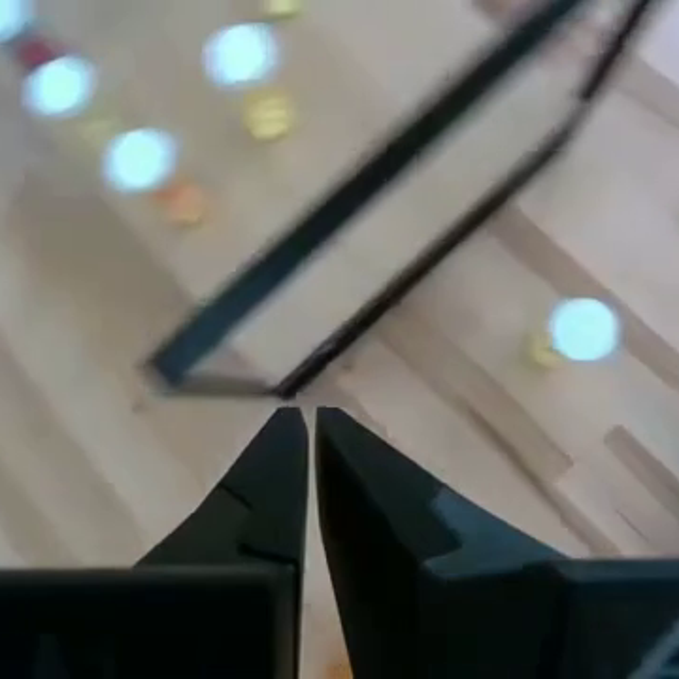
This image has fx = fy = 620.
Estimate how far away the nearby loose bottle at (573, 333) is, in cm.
25.0
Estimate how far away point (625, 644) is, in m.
0.036
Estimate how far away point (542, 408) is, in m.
0.304
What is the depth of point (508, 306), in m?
0.314
